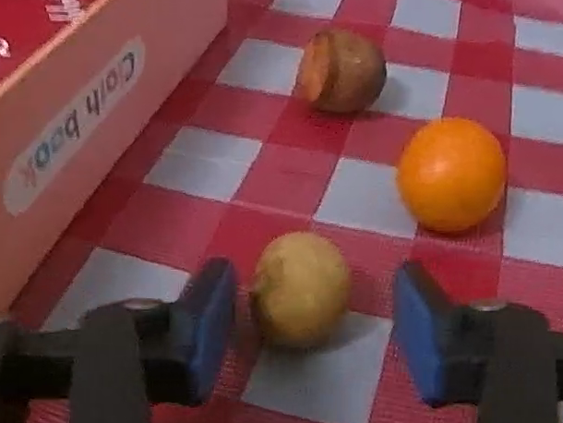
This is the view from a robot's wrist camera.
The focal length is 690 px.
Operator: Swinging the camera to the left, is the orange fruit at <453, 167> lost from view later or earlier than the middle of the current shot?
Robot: Earlier
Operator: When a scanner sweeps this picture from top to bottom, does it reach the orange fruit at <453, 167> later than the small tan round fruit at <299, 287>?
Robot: No
